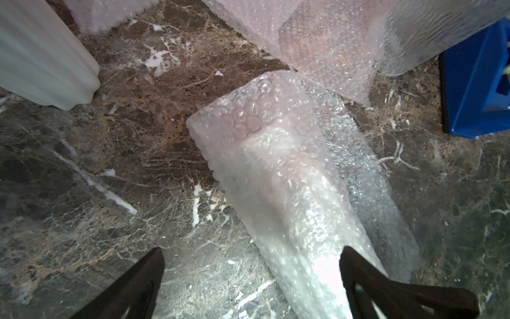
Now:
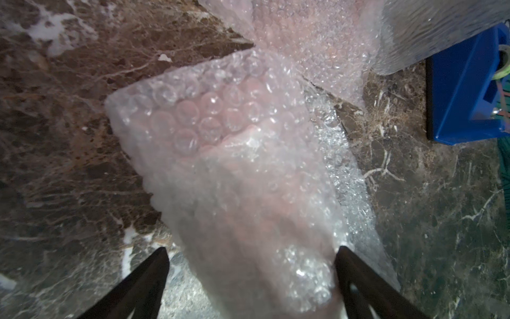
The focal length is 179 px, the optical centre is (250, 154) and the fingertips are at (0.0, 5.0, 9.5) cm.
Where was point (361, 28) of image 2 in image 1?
[369, 39]
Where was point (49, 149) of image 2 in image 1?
[154, 132]
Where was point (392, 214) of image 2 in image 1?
[406, 198]
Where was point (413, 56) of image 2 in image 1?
[417, 58]
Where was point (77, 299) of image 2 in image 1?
[168, 227]
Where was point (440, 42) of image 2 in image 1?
[438, 45]
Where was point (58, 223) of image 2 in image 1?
[158, 177]
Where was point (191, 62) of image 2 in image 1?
[236, 75]
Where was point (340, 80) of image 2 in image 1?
[348, 83]
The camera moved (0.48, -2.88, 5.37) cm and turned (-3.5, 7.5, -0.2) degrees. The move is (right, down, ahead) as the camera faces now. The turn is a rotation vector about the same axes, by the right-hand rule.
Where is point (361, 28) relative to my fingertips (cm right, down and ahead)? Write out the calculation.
Match in image 1: (369, 39)
Lens distortion: small
Without the rotation = (369, 39) rotated by (3.5, -7.5, 0.2) degrees = (342, 33)
Disparity in x = 342 - 361 = -19 px
Pixels from centre = 342 - 250 = 92 px
Depth = (focal length * move right - pixels from centre * move ahead) / disparity = (179 * 0.48 - 92 * 5.37) / (-19) = (85.92 - 494.04) / (-19) = -408.12 / (-19) = 21.5 cm
Right of the camera ~ 13.4 cm
Down from the camera ~ -14.3 cm
From the fingertips = (right, down, depth) - fingertips = (13.4, -14.3, 21.5) - (0.0, 5.0, 9.5) = (13.4, -19.3, 12.0) cm
Between the fingers? no
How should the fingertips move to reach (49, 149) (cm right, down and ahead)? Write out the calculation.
Match in image 1: (154, 132)
Lens distortion: small
Without the rotation = (154, 132) rotated by (3.5, -7.5, 0.2) degrees = (120, 118)
Disparity in x = 120 - 49 = 71 px
Pixels from centre = 120 - 250 = -130 px
Depth = (focal length * move right - pixels from centre * move ahead) / disparity = (179 * 0.48 - (-130) * 5.37) / 71 = (85.92 - (-698.1)) / 71 = 784.02 / 71 = 11.0 cm
Right of the camera = (x - centre x) * depth / focal length = (49 - 250) * 11.0 / 179 = -12.4 cm
Down from the camera = (y - centre y) * depth / focal length = (149 - 154) * 11.0 / 179 = -0.3 cm
From the fingertips = (right, down, depth) - fingertips = (-12.4, -0.3, 11.0) - (0.0, 5.0, 9.5) = (-12.4, -5.3, 1.5) cm
Between the fingers? no
